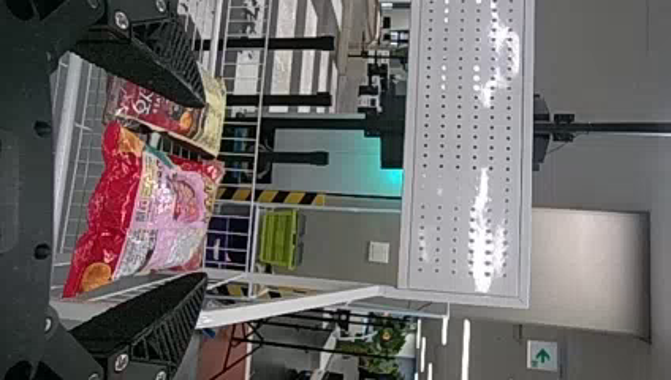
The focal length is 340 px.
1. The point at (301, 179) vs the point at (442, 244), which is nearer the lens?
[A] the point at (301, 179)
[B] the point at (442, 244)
[B] the point at (442, 244)
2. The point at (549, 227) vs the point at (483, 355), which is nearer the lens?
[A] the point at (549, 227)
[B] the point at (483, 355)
[A] the point at (549, 227)
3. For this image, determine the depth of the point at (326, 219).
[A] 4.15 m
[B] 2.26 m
[B] 2.26 m
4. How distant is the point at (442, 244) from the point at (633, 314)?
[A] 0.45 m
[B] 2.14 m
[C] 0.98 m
[B] 2.14 m
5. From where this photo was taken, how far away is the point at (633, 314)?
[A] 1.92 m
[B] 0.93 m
[A] 1.92 m
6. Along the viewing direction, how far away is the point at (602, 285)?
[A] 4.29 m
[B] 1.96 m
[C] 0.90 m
[B] 1.96 m
